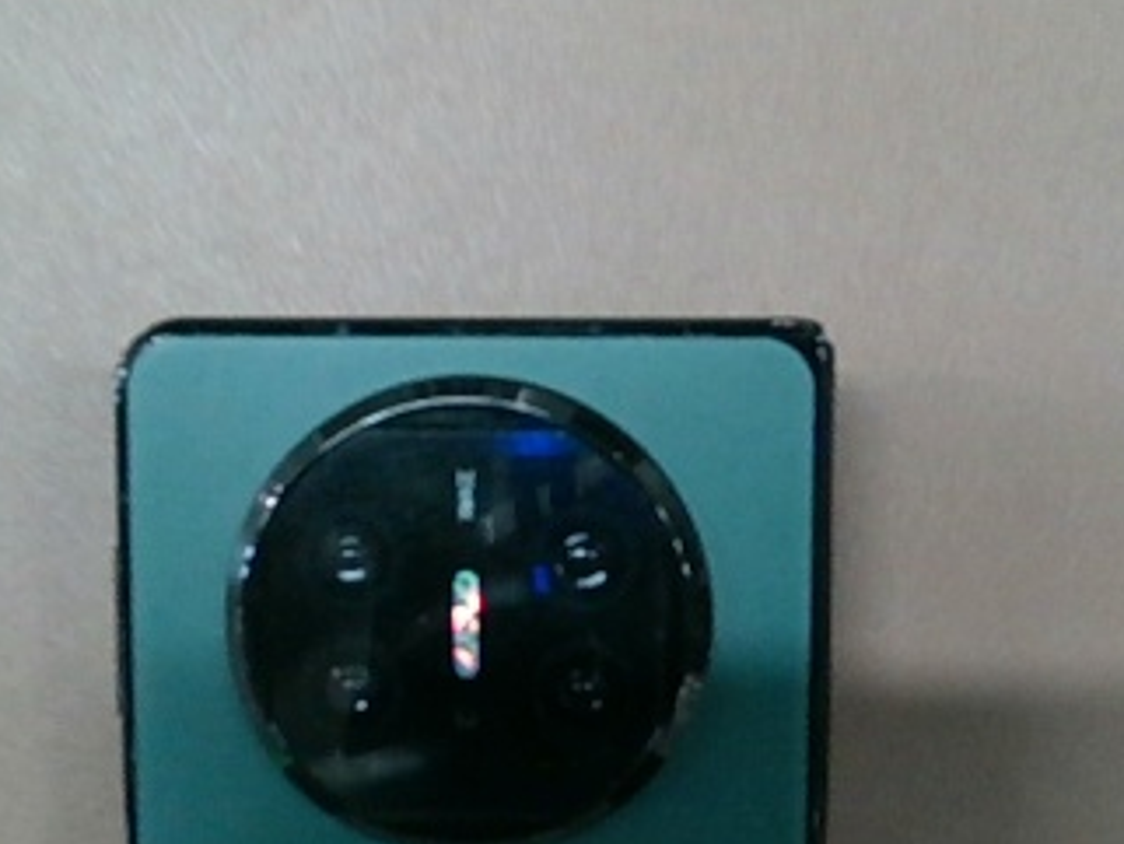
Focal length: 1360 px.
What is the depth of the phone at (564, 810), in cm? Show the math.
Real size: about 6.8 cm
Endpoints: (131, 810), (821, 810)
Size in pixels = 821 - 131 = 690 px
Depth = focal length * real size / size in pixels = 1360 * 6.8 / 690 = 13.4 cm
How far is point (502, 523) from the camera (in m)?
0.13
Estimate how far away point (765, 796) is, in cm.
13.2
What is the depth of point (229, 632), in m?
0.13
